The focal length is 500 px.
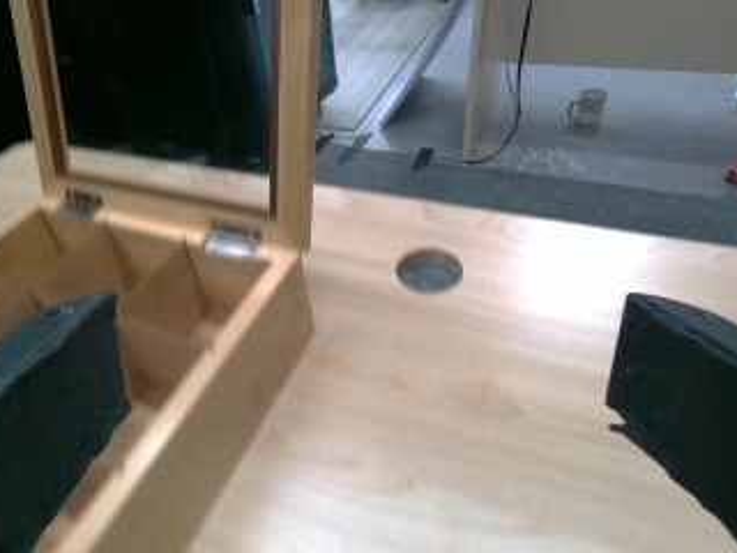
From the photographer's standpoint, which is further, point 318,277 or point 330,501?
point 318,277

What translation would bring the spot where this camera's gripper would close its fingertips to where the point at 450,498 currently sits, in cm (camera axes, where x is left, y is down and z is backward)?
(-4.3, 10.9, -15.2)

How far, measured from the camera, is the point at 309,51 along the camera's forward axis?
275mm

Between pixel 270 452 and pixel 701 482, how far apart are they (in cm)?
24.6

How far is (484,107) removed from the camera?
5.813 feet

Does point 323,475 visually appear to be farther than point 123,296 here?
No

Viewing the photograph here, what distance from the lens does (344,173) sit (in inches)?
66.67

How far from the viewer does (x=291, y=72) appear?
0.278 m

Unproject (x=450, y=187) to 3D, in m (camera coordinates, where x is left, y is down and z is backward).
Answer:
(-0.252, -0.278, -1.598)

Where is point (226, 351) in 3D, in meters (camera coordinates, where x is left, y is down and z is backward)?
(0.071, 0.038, -0.246)

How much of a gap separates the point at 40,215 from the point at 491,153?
156.6 cm

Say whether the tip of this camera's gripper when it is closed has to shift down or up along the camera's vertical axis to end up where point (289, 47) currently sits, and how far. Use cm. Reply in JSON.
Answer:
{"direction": "up", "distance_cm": 13.3}

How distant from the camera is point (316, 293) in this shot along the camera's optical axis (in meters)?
0.377

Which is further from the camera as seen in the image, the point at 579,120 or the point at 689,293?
the point at 579,120

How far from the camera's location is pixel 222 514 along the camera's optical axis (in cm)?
26.2

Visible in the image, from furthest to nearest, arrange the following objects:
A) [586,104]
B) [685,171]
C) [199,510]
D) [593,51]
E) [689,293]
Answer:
[586,104]
[685,171]
[593,51]
[689,293]
[199,510]

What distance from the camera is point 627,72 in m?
2.078

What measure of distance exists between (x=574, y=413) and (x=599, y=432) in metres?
0.015

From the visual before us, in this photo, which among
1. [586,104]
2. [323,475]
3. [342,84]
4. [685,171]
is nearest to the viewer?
[323,475]

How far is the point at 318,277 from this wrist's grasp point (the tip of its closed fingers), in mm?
281

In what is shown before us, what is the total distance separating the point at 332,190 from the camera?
47.4cm

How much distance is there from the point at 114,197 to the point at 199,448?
20.1cm

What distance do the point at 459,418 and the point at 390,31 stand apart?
272.4cm

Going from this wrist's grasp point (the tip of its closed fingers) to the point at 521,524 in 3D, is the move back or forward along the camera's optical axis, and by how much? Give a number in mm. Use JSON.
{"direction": "forward", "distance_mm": 142}

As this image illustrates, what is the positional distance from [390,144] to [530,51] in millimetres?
561

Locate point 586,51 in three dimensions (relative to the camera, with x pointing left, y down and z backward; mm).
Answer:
(-573, -597, -1378)

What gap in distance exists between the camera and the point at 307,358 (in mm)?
335
